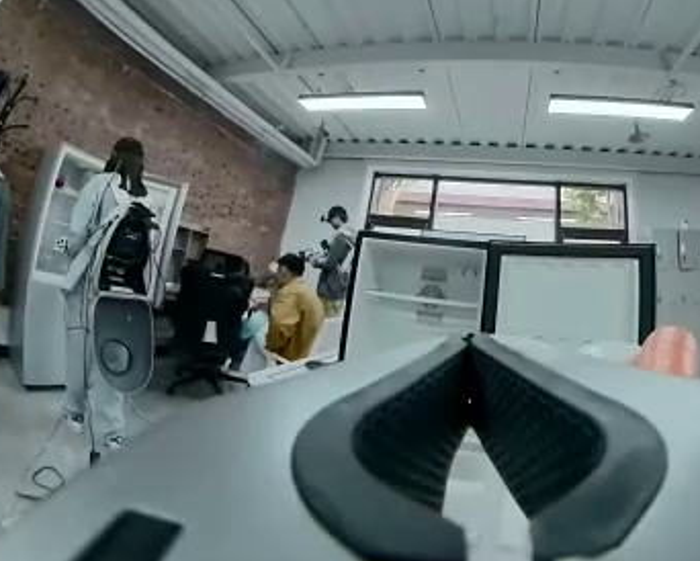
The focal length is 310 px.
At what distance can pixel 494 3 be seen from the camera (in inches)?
49.55

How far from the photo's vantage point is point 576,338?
1.960 feet

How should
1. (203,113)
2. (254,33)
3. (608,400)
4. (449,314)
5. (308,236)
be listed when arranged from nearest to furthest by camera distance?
(608,400)
(449,314)
(254,33)
(203,113)
(308,236)

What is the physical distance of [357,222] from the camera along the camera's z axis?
13.871 feet

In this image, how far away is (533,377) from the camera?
7.6cm

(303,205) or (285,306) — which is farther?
(303,205)

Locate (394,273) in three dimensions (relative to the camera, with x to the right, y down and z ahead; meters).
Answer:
(0.153, -0.023, 1.120)

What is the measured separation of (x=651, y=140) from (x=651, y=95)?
1.031 meters

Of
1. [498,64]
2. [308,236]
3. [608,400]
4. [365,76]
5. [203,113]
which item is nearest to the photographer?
[608,400]

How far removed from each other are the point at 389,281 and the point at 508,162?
3094 millimetres

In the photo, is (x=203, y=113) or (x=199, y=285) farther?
(x=203, y=113)

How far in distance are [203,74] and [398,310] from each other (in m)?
2.805

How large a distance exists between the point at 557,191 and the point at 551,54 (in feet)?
7.463

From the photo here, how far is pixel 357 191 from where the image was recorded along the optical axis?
4235 millimetres

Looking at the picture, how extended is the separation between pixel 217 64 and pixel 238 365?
2824mm

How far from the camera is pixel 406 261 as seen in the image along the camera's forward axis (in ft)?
3.606

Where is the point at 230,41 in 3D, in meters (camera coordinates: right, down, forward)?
(-1.266, -2.024, 2.379)

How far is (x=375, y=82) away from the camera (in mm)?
2561

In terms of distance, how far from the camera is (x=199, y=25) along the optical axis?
2194 millimetres

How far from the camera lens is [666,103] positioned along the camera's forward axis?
3.798 ft

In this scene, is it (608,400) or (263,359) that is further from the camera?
(263,359)

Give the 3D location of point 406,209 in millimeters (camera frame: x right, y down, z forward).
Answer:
(734, -940, 4105)

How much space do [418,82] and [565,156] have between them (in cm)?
212.6
